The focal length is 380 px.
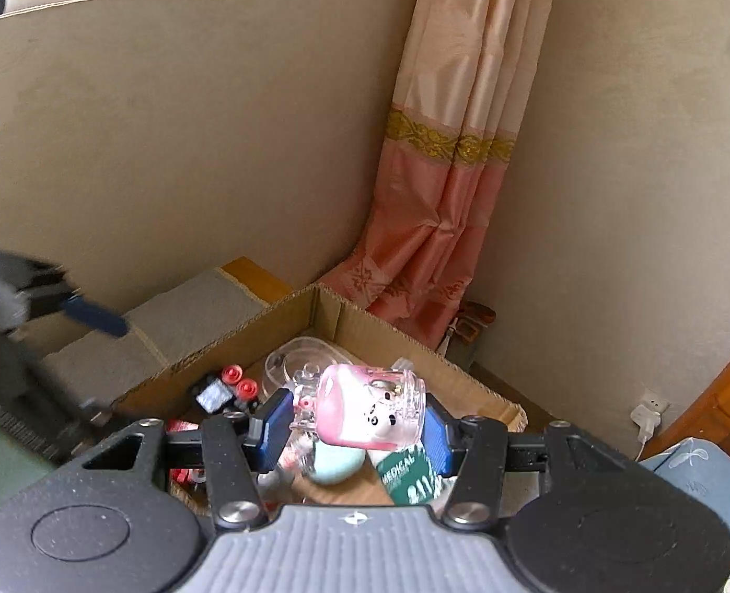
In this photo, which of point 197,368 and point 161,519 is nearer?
point 161,519

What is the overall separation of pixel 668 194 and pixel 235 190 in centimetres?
86.8

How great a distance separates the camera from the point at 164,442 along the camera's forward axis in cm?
8.0

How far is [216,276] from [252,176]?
0.532 feet

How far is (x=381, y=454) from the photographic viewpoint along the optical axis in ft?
0.962

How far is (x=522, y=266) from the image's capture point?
3.096ft

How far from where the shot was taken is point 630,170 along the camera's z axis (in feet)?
2.246

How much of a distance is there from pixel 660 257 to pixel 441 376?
72.1 cm

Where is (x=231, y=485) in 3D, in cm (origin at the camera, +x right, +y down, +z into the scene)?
(-2.5, 3.5, 6.3)

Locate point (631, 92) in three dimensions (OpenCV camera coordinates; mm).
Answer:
(579, -446, 610)

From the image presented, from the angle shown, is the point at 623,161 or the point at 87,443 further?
the point at 623,161

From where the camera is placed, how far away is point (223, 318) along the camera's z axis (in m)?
0.431

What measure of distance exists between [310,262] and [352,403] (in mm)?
681

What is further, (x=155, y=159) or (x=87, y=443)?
(x=155, y=159)

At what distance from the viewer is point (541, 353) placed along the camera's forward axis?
0.995m

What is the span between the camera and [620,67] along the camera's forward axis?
601 millimetres

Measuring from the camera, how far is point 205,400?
29.8cm
